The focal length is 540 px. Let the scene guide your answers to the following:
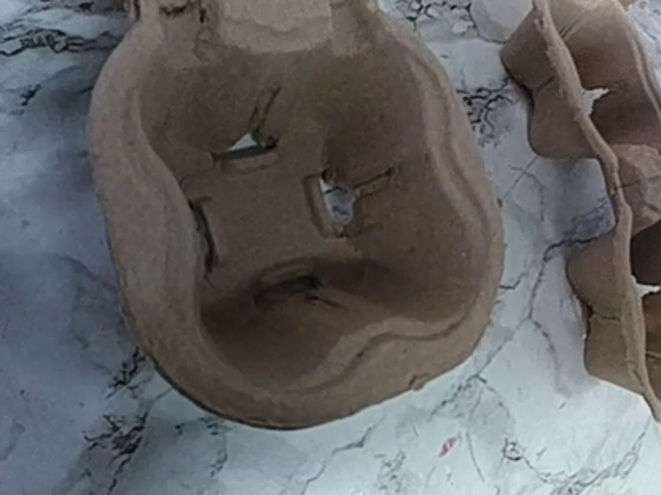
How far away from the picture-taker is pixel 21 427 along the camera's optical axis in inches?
4.77

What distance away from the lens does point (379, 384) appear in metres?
0.121

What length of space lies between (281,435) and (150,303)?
0.075 meters

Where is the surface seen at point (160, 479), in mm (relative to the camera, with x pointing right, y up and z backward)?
(-49, -64, -136)

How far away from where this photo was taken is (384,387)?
0.399ft

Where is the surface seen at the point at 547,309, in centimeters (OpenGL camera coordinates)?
(9.6, -2.7, -22.5)

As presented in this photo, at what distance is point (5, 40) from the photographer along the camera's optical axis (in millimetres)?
137

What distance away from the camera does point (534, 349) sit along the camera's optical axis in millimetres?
216

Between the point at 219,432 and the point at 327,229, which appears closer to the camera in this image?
the point at 219,432

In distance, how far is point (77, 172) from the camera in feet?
0.467

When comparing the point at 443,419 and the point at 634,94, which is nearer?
the point at 443,419

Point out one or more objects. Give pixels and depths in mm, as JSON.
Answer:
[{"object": "pulp carrier", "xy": [626, 225], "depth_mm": 194}]

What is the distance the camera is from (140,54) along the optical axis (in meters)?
0.110

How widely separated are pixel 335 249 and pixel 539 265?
0.351ft

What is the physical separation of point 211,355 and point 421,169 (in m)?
0.080

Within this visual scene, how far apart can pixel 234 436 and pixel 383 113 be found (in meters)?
0.105

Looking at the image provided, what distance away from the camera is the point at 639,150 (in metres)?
0.215

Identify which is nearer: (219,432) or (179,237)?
(179,237)
